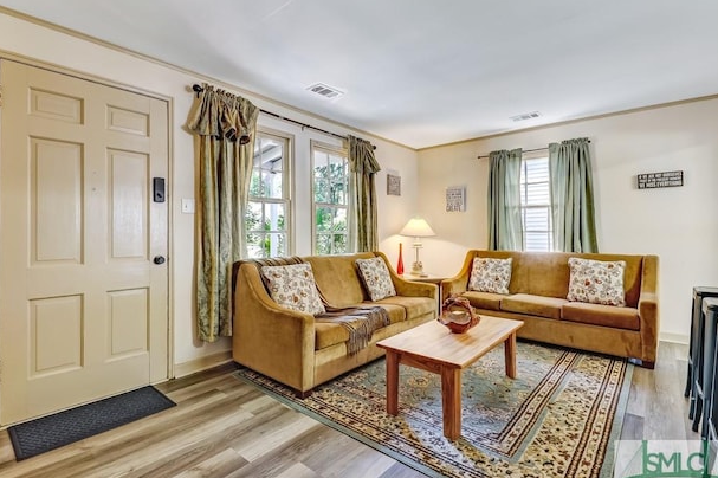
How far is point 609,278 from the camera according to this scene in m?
3.49

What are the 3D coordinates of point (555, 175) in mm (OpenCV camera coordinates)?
(2315, -747, 4286)

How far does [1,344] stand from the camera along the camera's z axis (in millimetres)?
2067

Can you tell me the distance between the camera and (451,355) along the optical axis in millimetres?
2056

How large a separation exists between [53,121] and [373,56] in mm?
2139

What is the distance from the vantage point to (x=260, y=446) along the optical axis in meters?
1.92

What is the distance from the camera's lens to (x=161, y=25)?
2.27 meters

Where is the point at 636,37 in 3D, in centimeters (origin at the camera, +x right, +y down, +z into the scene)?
(185, -135, 243)

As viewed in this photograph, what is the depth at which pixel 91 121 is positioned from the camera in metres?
2.40

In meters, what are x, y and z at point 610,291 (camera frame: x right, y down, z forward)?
(2.38, 0.50, 3.44)

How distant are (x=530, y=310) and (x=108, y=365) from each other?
3.59m

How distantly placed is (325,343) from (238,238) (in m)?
1.23

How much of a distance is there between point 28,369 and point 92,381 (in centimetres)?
36

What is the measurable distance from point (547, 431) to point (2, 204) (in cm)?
334

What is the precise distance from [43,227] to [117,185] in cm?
50

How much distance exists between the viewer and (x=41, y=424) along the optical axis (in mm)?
2127

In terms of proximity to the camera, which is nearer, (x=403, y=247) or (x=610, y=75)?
(x=610, y=75)

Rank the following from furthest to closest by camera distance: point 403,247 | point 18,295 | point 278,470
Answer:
1. point 403,247
2. point 18,295
3. point 278,470

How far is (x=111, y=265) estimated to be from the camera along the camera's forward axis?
2.48m

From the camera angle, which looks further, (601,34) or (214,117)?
(214,117)

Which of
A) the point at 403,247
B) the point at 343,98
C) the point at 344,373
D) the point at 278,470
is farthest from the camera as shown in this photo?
the point at 403,247

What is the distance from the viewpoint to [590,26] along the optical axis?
2.30 m

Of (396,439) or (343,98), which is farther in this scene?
(343,98)
